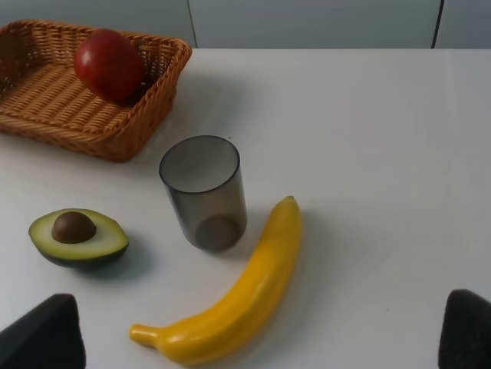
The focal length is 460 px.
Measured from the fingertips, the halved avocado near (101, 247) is 31.3 centimetres away.
